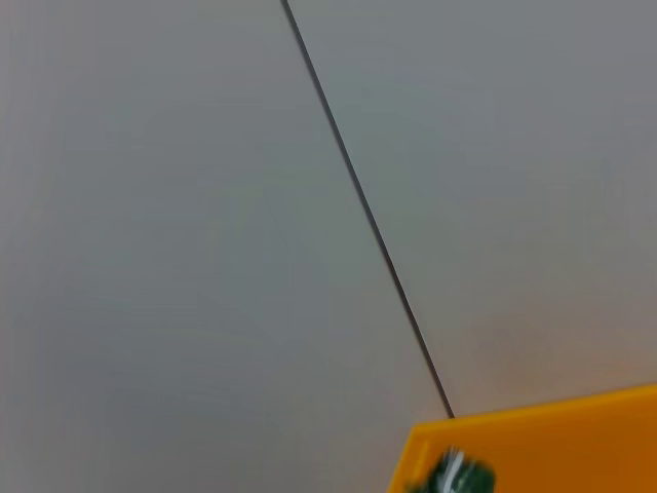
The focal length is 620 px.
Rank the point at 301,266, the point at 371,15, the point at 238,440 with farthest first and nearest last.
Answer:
the point at 238,440
the point at 301,266
the point at 371,15

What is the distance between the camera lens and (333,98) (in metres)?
0.308

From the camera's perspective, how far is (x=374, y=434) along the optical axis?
14.28 inches

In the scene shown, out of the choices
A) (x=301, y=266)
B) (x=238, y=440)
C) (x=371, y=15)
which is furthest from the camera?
(x=238, y=440)

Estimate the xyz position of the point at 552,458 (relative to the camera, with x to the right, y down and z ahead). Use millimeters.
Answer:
(107, 104, 309)

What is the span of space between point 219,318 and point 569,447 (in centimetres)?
20.1

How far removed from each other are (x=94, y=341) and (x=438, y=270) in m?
0.229

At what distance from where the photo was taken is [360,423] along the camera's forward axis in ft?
1.190

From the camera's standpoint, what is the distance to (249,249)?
348 mm

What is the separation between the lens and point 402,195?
1.027 ft

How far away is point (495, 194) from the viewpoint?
300mm

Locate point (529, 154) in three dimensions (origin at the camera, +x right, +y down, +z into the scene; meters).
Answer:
(0.090, -0.043, 0.290)

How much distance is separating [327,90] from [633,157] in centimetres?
14.4

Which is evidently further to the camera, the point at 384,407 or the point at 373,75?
the point at 384,407

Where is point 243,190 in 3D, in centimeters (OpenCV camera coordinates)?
(-5.0, -3.1, 33.7)

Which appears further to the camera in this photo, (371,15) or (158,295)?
(158,295)

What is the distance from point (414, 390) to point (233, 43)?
20.7 cm

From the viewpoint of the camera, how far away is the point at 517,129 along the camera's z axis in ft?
0.944

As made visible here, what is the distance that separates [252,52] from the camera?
312mm

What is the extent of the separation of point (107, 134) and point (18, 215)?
8.8 cm

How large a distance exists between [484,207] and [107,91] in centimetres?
21.1

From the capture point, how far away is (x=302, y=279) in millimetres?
344

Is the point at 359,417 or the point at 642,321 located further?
the point at 359,417
